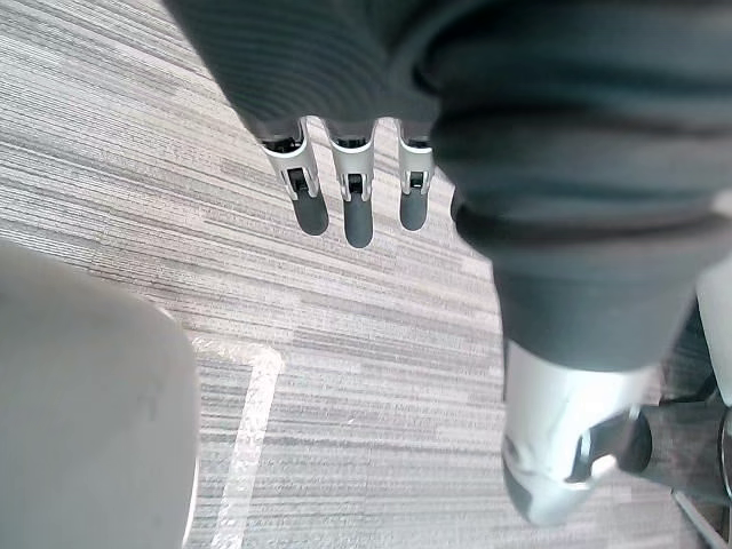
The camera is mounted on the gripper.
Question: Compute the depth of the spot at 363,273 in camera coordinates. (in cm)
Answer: I'd say 61.0 cm.

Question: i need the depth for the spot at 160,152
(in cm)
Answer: I'd estimate 49.0 cm.

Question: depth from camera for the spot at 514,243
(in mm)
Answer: It's about 61 mm away.

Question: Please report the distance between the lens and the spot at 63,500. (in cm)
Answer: 18.0 cm or so.

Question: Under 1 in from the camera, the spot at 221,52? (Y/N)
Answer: N

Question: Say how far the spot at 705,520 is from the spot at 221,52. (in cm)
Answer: Close to 148.8 cm.

